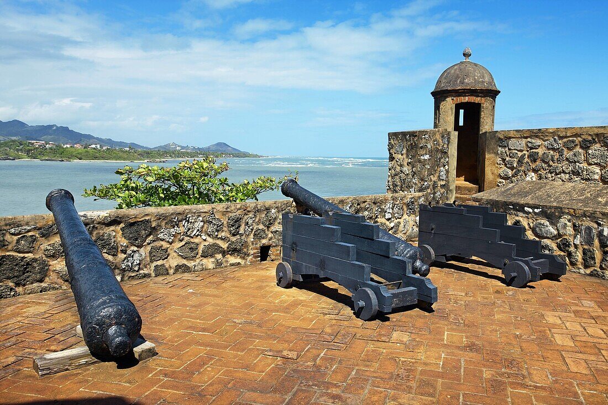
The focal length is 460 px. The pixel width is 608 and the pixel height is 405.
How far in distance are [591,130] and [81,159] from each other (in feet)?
248

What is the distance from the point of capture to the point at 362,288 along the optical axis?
418 cm

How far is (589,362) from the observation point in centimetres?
333

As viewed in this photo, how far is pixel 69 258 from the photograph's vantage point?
3498 mm

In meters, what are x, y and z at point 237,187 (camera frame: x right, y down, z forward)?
(-1.06, -0.24, 7.31)

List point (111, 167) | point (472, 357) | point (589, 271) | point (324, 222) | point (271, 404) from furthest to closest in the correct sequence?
point (111, 167) > point (589, 271) > point (324, 222) > point (472, 357) > point (271, 404)

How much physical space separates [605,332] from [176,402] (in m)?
3.52

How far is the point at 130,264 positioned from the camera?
5.48 meters

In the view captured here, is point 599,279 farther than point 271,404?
Yes

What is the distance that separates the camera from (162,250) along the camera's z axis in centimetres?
573

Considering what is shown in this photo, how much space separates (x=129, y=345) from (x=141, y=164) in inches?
162

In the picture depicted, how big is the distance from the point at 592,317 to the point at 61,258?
17.6 ft

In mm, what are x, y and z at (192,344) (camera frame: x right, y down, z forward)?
(-868, 1101, 3574)

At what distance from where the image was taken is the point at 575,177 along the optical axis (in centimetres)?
691

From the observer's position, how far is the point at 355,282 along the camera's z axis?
4367mm

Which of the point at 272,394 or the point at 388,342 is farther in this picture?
the point at 388,342

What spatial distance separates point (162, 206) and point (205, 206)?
0.54 metres

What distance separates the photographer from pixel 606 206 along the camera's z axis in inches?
223

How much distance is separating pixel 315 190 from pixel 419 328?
25950 mm

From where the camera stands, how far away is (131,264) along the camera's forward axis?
18.0 feet

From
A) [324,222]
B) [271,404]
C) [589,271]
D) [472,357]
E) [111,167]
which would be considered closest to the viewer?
[271,404]

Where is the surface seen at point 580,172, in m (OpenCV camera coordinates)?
(4.10, -0.45, 6.84)

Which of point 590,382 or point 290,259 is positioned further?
point 290,259
